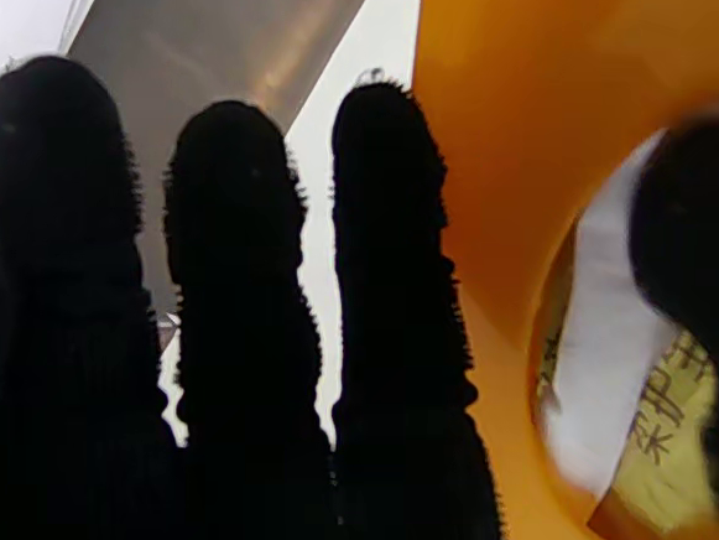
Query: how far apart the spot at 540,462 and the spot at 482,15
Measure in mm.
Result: 84
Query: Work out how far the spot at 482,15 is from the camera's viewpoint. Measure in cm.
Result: 10.7
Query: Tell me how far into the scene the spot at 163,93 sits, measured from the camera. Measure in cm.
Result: 51.4
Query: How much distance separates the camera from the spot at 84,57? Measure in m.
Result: 0.496
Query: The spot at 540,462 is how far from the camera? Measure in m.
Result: 0.140
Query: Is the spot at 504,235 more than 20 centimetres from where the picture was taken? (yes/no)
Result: no
